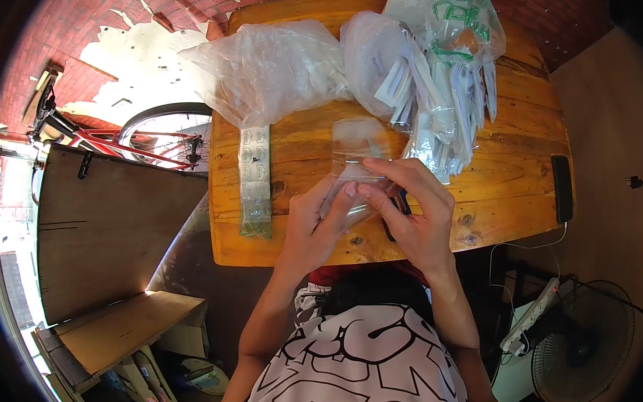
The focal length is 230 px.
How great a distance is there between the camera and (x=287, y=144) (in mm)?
367

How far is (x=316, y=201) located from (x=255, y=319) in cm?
22.0

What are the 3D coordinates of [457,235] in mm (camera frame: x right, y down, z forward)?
(232, 59, 337)

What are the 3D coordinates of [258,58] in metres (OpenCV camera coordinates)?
(-0.089, -0.196, 0.260)

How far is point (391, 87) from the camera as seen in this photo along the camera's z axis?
294mm

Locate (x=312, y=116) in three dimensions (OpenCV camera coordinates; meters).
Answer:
(-0.016, -0.143, 0.367)

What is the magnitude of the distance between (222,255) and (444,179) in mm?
401

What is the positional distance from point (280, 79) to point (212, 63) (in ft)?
0.39

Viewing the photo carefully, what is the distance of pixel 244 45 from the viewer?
0.24 metres

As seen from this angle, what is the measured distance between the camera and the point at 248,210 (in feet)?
1.17

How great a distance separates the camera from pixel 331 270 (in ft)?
1.55

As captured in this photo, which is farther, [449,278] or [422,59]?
[422,59]

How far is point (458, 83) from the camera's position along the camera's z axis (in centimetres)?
26.7

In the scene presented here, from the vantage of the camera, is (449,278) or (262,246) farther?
(262,246)

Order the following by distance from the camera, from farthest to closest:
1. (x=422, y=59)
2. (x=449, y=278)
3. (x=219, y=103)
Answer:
1. (x=219, y=103)
2. (x=422, y=59)
3. (x=449, y=278)

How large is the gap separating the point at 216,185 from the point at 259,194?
9.3cm

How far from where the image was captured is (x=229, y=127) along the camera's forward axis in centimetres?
37.7

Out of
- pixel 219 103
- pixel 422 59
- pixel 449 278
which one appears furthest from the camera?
pixel 219 103

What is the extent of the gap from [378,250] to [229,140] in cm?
32.0

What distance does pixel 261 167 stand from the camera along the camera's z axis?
362mm

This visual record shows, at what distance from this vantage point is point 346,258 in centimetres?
35.8

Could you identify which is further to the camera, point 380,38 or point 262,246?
point 262,246

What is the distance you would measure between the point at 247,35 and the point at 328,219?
0.27 m
